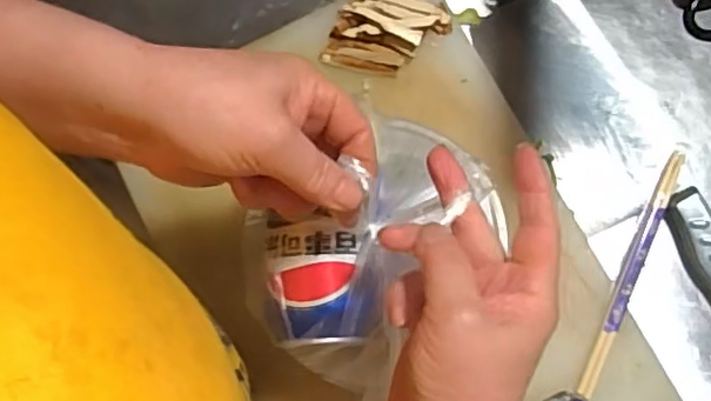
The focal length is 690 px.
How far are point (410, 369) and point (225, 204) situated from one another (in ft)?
0.852

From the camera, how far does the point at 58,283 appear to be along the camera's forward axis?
0.710 feet

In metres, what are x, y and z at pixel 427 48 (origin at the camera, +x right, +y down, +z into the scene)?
(0.056, -0.117, 0.531)

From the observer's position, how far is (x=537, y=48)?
0.531 m

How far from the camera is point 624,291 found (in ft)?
1.560

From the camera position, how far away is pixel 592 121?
519 millimetres

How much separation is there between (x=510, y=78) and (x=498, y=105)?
0.130 feet

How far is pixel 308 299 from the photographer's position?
1.222 ft

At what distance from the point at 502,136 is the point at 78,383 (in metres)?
0.373

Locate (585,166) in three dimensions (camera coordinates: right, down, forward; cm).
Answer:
(17.8, -2.6, 52.3)

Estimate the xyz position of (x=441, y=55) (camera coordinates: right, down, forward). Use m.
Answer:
(0.066, -0.111, 0.527)

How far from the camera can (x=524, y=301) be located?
0.308 meters

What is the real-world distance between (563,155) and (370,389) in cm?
23.9

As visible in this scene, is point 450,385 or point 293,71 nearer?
point 450,385

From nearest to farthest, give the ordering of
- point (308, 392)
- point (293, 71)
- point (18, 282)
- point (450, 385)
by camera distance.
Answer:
point (18, 282) → point (450, 385) → point (293, 71) → point (308, 392)

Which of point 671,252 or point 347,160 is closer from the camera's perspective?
point 347,160

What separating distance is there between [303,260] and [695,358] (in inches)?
11.98

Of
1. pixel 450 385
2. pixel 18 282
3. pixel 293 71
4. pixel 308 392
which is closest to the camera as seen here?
pixel 18 282

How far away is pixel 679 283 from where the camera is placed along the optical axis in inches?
19.49

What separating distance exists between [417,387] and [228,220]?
0.260 meters

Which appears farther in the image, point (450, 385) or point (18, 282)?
point (450, 385)

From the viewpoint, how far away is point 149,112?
29.4 cm

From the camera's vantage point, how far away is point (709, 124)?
1.693ft
